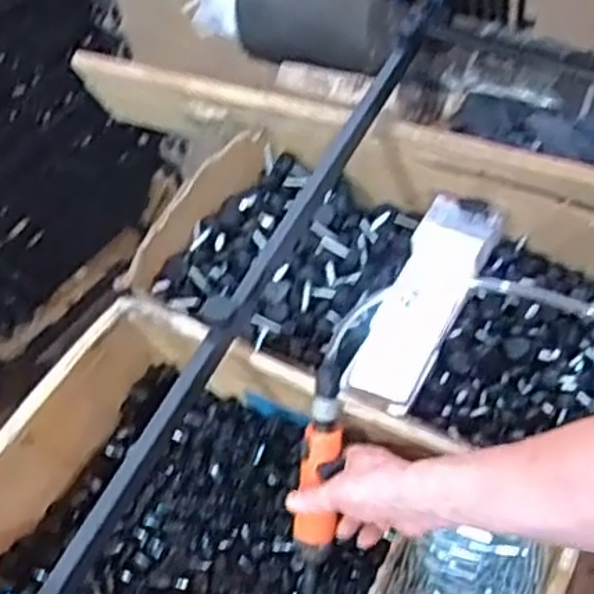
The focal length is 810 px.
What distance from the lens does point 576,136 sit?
0.920 metres

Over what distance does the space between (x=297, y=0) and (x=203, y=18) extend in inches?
6.49

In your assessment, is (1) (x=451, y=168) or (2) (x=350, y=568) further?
(1) (x=451, y=168)

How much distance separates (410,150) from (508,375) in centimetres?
28.8

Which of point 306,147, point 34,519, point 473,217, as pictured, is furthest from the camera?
point 306,147

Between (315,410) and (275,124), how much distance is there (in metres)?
0.429

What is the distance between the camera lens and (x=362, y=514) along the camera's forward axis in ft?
2.261

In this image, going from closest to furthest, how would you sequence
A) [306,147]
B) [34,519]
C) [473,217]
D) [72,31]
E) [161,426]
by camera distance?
[161,426] < [34,519] < [473,217] < [306,147] < [72,31]

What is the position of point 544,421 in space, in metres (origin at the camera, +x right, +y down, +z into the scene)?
(0.270, 0.135, 0.849)

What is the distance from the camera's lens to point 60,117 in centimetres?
179.2

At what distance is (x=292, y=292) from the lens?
957 millimetres

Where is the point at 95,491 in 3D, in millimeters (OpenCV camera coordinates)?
(-221, 217, 890)

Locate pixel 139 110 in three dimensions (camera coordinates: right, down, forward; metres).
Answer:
(-0.212, -0.251, 1.153)

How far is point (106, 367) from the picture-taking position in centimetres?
95.7

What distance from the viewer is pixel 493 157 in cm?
92.9

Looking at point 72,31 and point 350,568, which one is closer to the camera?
point 350,568

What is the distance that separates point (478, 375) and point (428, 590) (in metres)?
0.245

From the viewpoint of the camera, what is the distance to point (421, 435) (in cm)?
73.4

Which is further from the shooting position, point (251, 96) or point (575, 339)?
point (251, 96)

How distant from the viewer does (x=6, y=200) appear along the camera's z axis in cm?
188.2

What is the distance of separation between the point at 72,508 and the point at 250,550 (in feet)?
0.663

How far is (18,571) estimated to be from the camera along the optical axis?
0.831 meters

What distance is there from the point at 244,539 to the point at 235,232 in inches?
15.24
